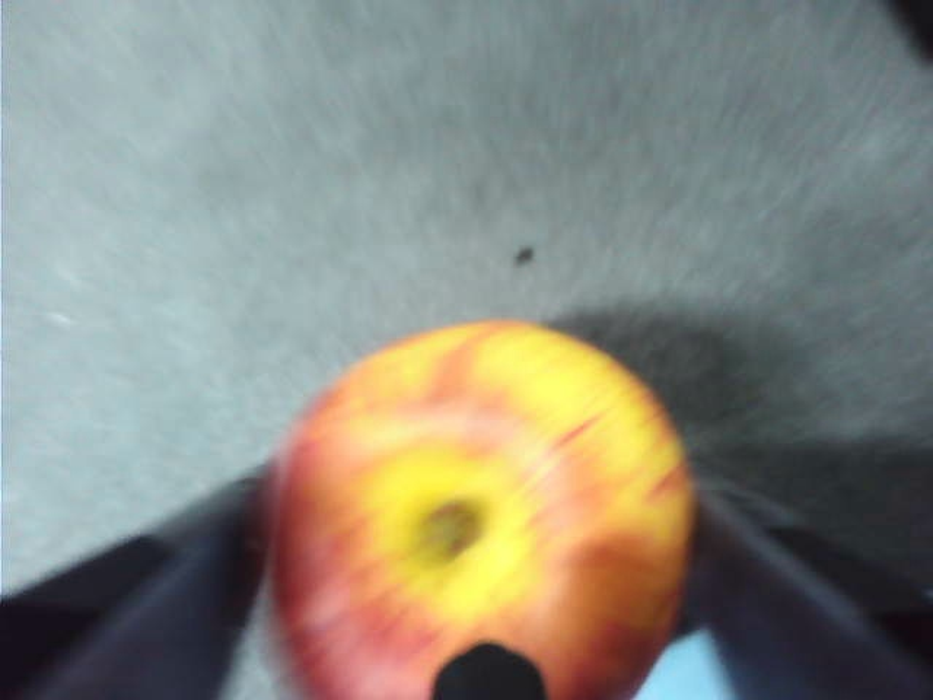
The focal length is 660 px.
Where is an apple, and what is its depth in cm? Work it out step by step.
Location: (484, 484)
Endpoints: (270, 510), (693, 510)
Apparent span = 693 - 270 = 423 px
Actual span ≈ 6.3 cm
Distance = focal length · actual span / apparent span = 660 · 6.3 / 423 = 9.8 cm
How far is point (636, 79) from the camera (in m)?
0.16
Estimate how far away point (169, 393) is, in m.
0.16
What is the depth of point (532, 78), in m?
0.16
